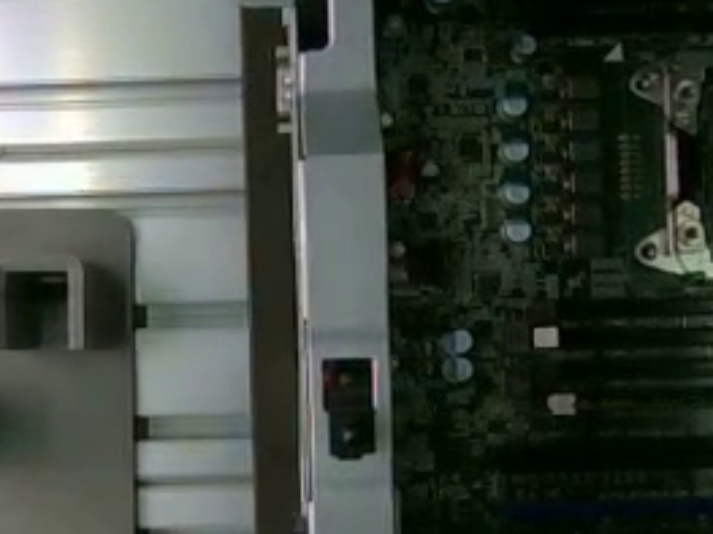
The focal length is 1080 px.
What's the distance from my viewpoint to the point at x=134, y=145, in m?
That's 0.379 m.
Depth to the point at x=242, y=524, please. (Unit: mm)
Roughly 372 mm from the viewpoint.
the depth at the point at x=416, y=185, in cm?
That's 36.4 cm.
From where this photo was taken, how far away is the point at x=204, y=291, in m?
Somewhere near 0.377 m.
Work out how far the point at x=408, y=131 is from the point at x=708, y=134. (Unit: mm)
About 99 mm apart.
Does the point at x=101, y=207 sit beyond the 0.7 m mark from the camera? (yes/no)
no
